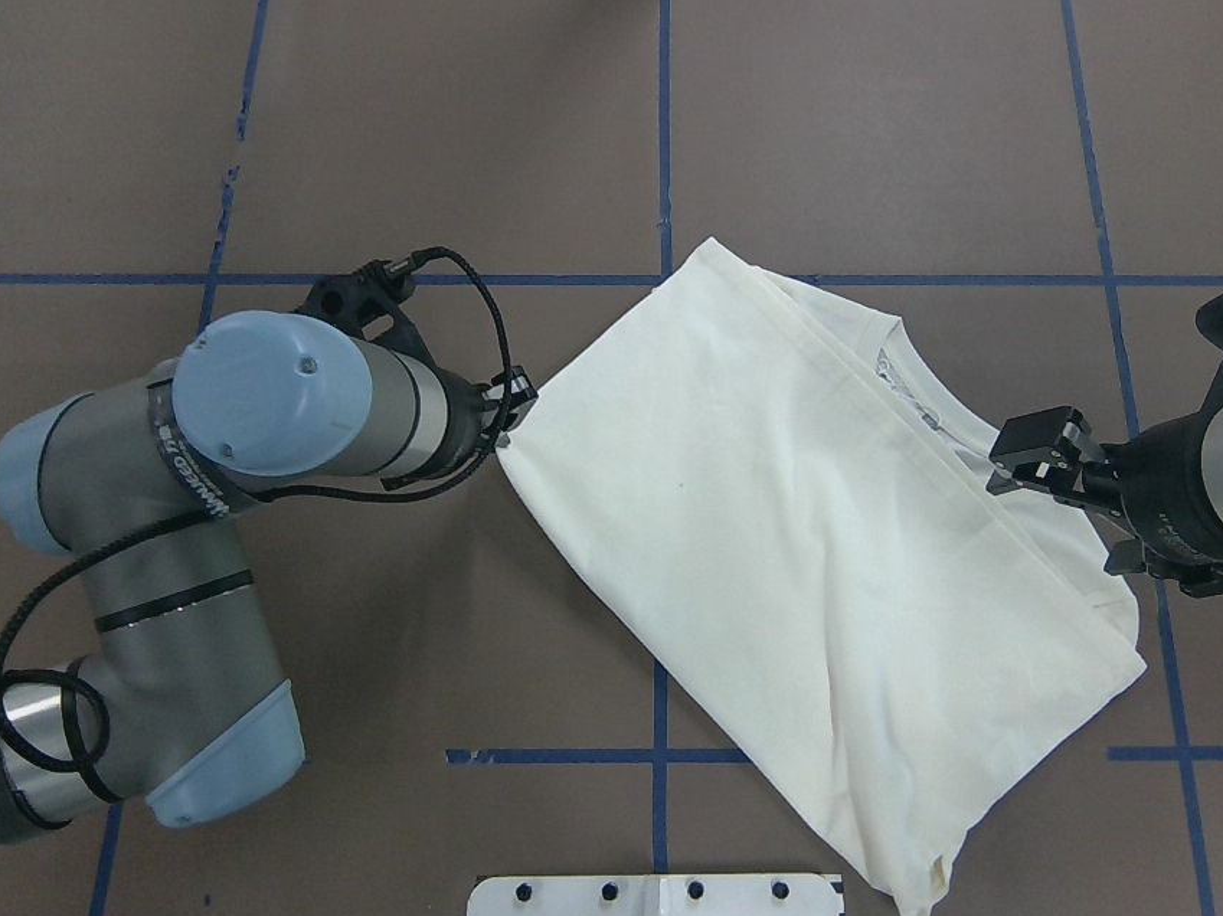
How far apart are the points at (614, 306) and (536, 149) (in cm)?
17.8
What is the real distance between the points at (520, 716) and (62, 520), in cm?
37.4
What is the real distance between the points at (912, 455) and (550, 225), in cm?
38.3
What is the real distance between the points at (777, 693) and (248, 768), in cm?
39.1
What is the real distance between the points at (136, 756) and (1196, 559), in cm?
52.3
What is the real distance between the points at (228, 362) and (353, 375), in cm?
5.5
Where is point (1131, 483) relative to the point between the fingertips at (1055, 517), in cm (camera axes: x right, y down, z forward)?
-0.8, -3.2, -12.9
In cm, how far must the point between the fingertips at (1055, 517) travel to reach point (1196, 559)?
13.9
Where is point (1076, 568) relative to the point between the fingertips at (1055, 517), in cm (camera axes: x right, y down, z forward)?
7.6, 5.9, 16.2
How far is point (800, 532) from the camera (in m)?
0.813
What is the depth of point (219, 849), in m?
0.731
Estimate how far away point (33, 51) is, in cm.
97.6
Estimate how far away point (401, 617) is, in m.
0.792
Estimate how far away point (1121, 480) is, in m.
0.520
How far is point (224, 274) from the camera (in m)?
0.895
